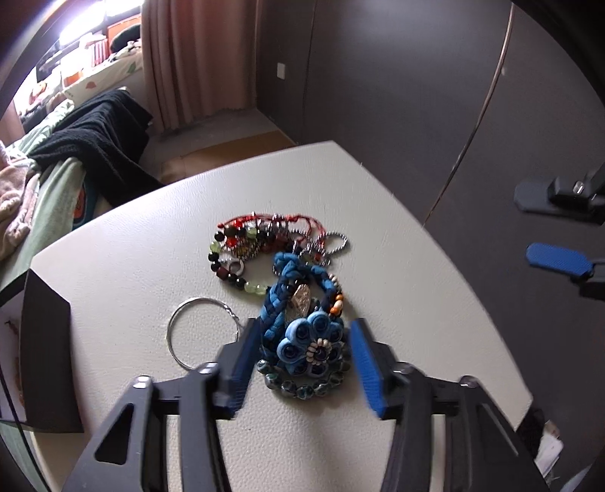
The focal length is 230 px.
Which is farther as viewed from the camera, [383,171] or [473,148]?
[383,171]

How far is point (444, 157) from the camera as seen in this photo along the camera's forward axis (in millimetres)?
435

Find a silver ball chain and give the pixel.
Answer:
[333,242]

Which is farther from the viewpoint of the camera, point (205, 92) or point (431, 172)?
point (205, 92)

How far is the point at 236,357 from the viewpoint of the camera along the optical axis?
0.081 meters

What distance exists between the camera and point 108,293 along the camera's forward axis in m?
0.137

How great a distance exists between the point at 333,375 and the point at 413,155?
592mm

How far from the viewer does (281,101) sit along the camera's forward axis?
103.1cm

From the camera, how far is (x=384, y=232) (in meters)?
0.186

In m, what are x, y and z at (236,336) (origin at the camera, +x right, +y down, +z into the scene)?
(-0.041, 0.045, 0.133)

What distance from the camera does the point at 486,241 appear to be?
0.408 meters

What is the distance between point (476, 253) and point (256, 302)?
0.532m

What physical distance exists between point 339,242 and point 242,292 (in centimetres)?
8.1

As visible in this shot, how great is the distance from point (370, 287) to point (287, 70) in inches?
46.59

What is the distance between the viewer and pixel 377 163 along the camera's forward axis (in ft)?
2.142

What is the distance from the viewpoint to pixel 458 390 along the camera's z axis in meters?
0.062

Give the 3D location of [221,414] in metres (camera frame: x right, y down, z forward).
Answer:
(-0.027, 0.050, 0.061)

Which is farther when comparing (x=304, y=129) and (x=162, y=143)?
(x=162, y=143)
